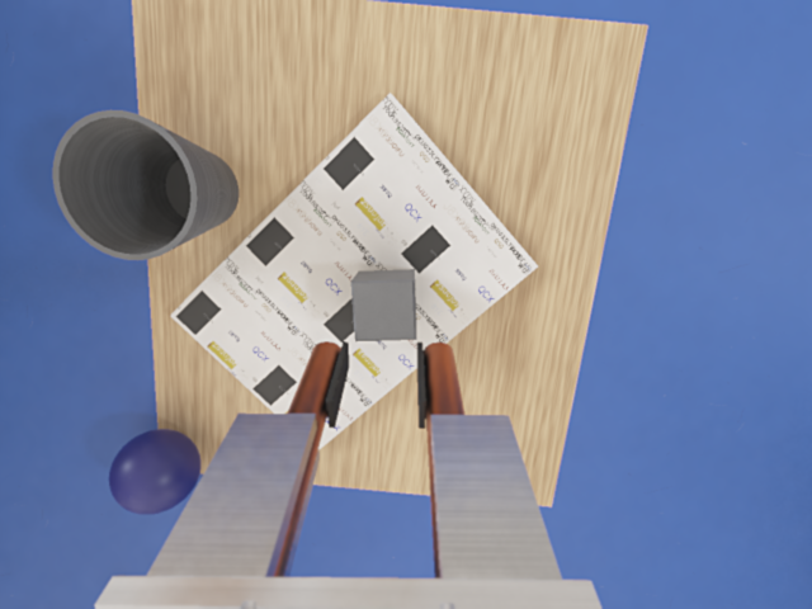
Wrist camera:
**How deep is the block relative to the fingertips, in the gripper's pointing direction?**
Around 8.1 centimeters to go.

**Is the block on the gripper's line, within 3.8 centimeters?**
Yes

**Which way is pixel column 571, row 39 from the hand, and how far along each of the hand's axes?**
10.7 centimeters to the right, 12.8 centimeters up and 15.1 centimeters forward, gripper frame.

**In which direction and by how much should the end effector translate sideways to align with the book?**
My estimate is 3.5 centimeters to the left.

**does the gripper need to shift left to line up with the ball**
Yes

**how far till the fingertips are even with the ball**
Something like 6.3 centimeters.

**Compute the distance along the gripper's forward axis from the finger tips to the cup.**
Something like 11.5 centimeters.

